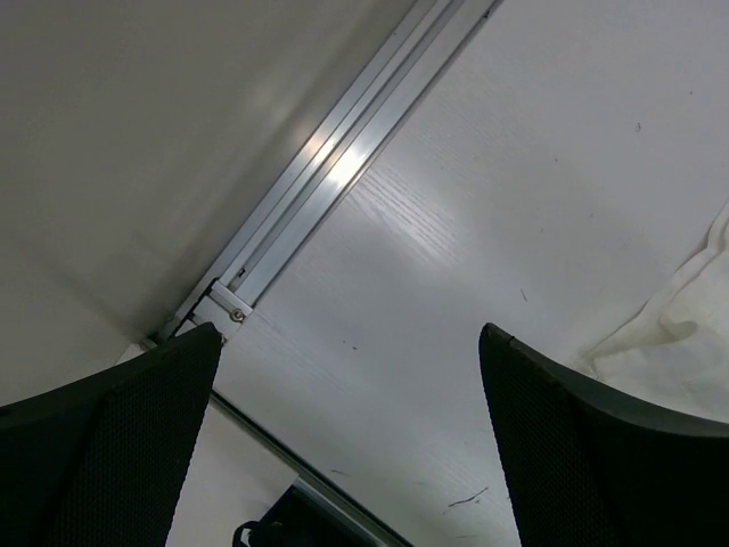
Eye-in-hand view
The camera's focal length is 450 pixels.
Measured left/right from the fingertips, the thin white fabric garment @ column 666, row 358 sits 27.2 cm right.
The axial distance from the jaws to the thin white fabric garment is 11.4 cm.
